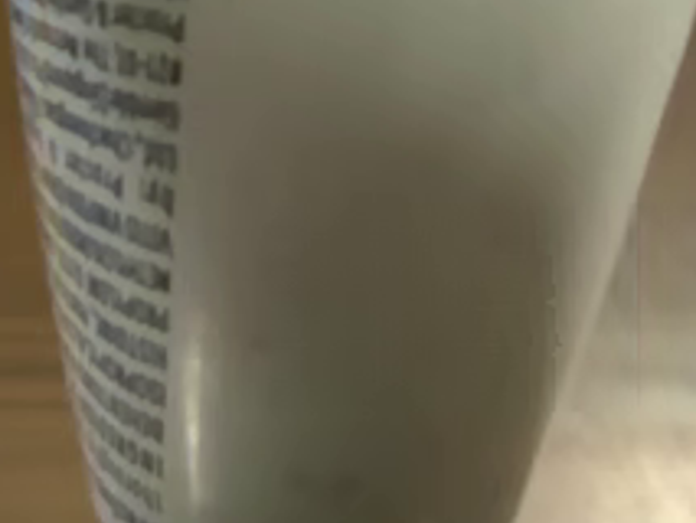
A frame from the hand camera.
> Say the depth of the surface at (x=671, y=426).
[A] 11.1 cm
[B] 30.3 cm
[C] 18.3 cm
[D] 6.7 cm
[B]
> I need the actual distance from the surface at (x=14, y=452) to the surface at (x=691, y=371), not the on-screen one.
[A] 83.7 cm
[B] 39.6 cm
[C] 8.9 cm
[D] 18.8 cm
[D]
> The surface at (x=40, y=521) and the surface at (x=645, y=390): distance?
[A] 17.4 cm
[B] 55.8 cm
[C] 37.8 cm
[D] 25.6 cm
[A]
> Give the 3D distance separating the surface at (x=691, y=308) and the surface at (x=671, y=426).
[A] 3.5 cm
[B] 5.0 cm
[A]
> 20 cm: is the surface at (x=14, y=452) farther than that from the camera?
[A] Yes
[B] No
[A]
